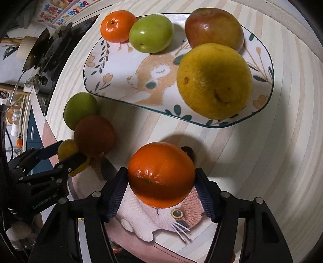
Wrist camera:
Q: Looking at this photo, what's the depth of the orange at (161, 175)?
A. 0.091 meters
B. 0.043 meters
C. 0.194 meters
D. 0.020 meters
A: A
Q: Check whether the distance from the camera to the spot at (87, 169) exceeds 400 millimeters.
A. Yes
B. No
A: B
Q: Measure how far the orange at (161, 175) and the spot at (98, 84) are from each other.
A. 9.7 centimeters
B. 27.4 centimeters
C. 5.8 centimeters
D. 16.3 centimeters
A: D
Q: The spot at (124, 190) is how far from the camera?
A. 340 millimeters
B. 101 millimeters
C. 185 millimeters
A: B
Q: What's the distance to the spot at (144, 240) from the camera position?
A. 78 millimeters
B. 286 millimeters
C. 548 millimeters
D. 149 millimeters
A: D
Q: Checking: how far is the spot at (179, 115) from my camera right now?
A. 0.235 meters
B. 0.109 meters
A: B
